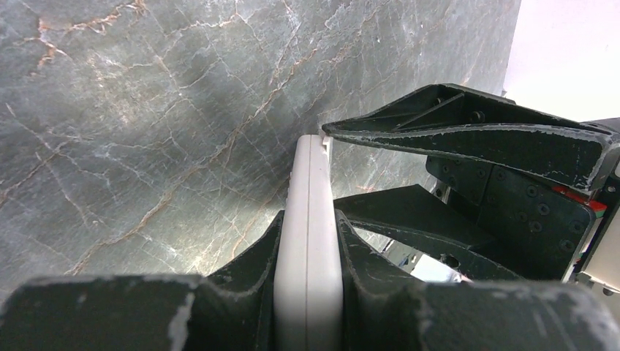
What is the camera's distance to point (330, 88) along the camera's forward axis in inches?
7.76

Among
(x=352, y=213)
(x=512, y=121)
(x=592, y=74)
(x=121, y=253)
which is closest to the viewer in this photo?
(x=121, y=253)

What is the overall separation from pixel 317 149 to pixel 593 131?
0.112 meters

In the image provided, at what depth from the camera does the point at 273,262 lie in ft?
0.310

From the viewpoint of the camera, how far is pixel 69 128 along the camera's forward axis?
10.0cm

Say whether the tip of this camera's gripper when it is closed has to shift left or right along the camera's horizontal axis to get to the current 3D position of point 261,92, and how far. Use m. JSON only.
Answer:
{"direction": "left", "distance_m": 0.025}

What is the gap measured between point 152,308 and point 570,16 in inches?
28.05

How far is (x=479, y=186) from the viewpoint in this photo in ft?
0.584

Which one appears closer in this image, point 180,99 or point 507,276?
point 180,99

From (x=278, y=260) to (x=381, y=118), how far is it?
4.61 inches

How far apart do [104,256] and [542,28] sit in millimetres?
705

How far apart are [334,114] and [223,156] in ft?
0.287

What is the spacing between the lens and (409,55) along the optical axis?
0.875 feet

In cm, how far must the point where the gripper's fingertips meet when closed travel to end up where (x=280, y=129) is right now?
5.3

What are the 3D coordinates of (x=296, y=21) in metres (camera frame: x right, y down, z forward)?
(-0.009, -0.079, 0.160)

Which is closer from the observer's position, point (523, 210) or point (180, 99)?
point (180, 99)

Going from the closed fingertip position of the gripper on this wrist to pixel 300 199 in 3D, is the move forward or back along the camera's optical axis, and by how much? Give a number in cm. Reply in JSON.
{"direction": "back", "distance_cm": 3.9}

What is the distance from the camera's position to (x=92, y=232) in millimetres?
115

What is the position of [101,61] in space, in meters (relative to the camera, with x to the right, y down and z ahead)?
(-0.069, -0.037, 0.101)

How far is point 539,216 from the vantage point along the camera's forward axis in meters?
0.148

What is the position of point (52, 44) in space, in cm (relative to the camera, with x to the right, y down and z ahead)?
(-7.7, -3.9, 9.1)

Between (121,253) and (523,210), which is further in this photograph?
(523,210)

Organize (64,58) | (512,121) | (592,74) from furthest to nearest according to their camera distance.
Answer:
(592,74) > (512,121) > (64,58)

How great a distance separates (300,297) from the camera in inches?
3.04

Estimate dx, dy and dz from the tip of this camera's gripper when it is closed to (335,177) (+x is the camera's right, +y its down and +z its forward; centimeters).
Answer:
(1.7, -1.8, 8.3)

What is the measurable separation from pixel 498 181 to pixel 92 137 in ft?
0.600

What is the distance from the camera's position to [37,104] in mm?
93
